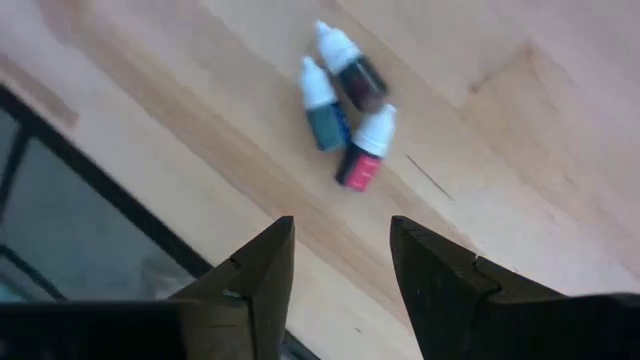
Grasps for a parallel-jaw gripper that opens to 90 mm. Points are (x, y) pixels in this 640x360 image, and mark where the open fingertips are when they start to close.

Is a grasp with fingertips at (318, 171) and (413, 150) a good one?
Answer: Yes

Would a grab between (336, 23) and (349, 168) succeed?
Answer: No

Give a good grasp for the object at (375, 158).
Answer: [[295, 120], [413, 91]]

